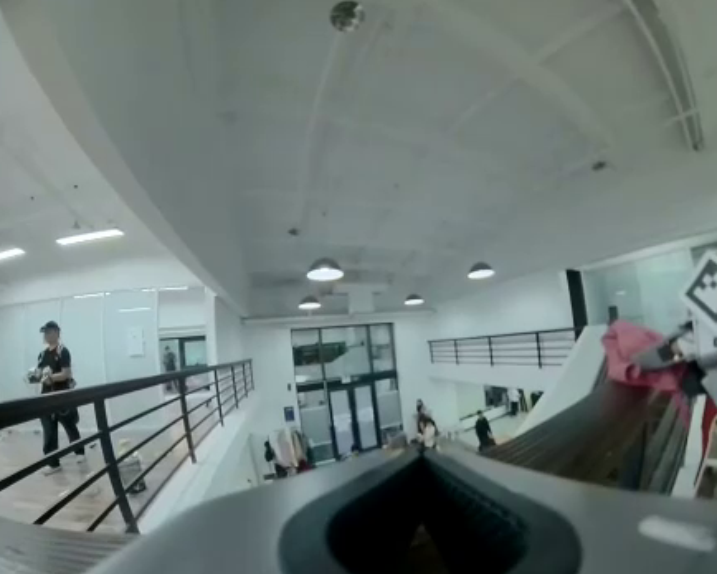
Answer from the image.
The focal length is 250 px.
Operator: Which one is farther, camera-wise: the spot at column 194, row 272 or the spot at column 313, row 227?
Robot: spot at column 313, row 227
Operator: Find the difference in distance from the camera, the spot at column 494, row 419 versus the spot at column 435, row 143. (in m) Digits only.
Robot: 3.92
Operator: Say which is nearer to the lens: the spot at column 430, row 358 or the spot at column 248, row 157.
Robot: spot at column 248, row 157
